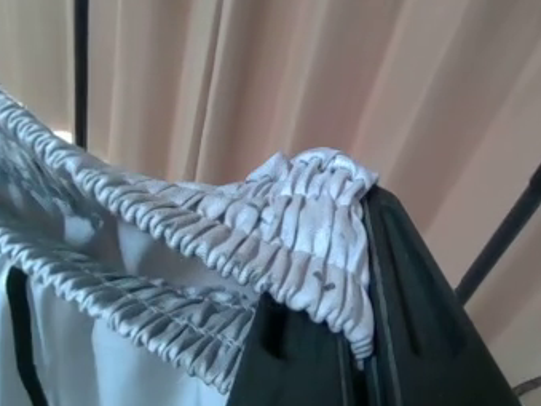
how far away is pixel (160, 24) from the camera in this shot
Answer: Depth: 97.3 cm.
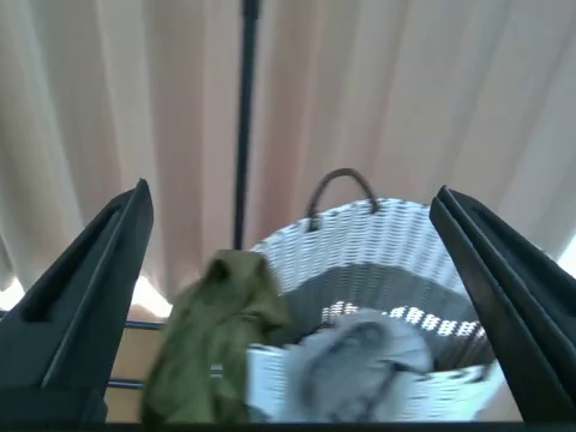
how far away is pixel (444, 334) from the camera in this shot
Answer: Depth: 78.9 cm.
